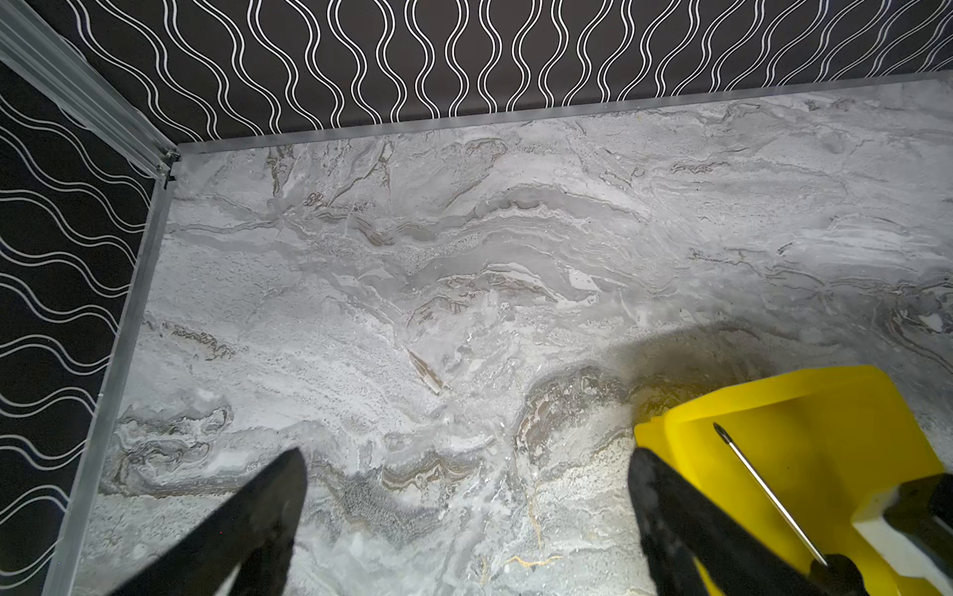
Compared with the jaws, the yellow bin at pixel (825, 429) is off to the right.
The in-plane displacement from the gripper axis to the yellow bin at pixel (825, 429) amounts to 31.6 cm right and 15.2 cm down.
